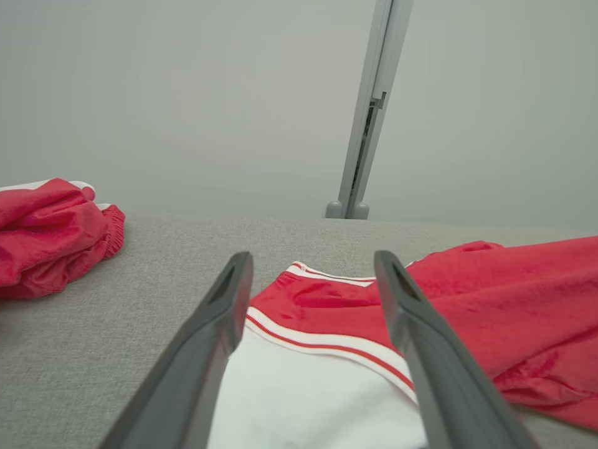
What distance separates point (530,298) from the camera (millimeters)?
Approx. 198 mm
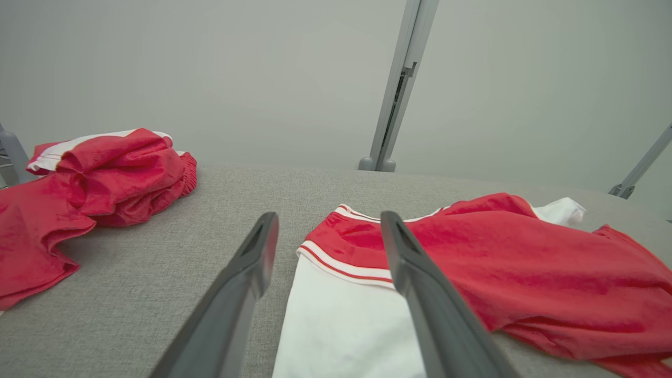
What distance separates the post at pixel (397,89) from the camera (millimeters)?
Approx. 671 mm
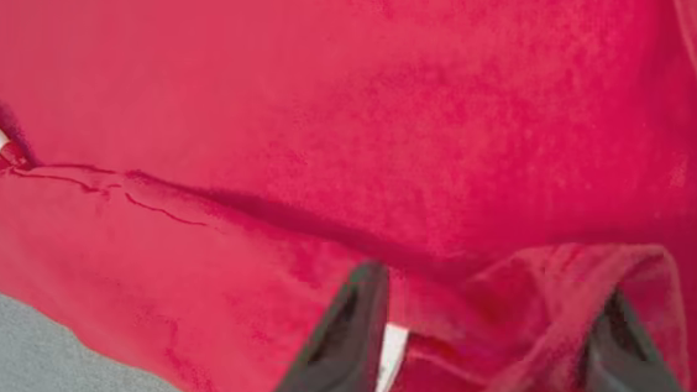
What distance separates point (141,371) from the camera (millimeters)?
Approx. 273 mm
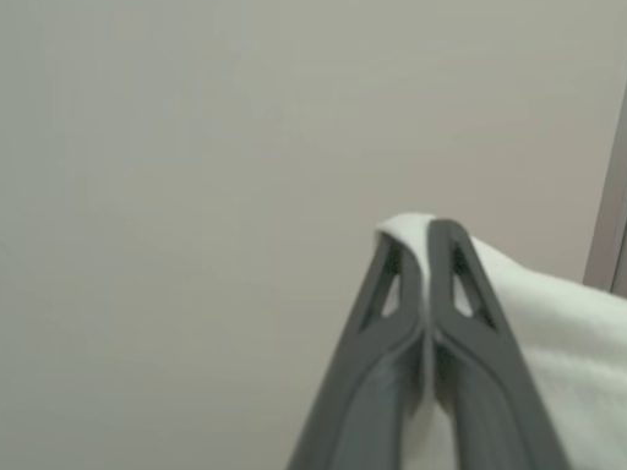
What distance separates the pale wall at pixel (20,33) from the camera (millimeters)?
Approx. 351 mm
